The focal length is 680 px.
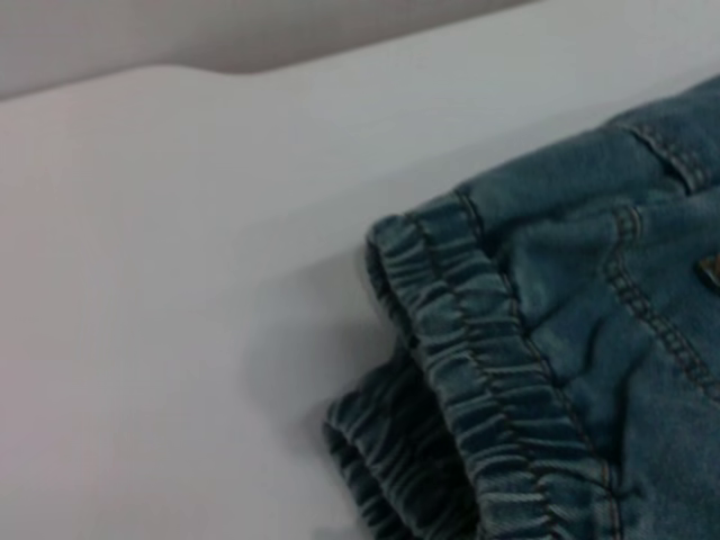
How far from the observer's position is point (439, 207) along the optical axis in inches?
9.35

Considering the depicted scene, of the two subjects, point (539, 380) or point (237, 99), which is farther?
point (237, 99)

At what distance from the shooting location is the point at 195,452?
0.252 m

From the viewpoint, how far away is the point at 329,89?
340 mm

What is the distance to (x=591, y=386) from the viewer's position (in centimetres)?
22.0

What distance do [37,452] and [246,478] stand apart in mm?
77

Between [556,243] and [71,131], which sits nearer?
[556,243]

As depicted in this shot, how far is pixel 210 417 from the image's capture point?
0.849 feet

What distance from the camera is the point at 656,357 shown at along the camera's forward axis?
0.235 metres

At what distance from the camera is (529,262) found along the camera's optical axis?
234 mm

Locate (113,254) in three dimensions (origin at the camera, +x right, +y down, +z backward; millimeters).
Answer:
(-102, -8, -294)

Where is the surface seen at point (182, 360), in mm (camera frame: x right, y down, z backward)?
(-66, 34, -269)

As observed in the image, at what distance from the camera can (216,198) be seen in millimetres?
308

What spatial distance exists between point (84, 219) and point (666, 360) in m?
0.239

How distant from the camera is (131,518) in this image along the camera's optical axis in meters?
0.237

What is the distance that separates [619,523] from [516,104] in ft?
0.683

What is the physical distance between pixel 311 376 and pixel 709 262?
15.7cm

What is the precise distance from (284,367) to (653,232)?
0.146 m

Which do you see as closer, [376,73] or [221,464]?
[221,464]

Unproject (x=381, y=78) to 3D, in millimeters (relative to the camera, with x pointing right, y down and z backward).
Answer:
(15, -98, -343)

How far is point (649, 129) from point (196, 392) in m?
0.202
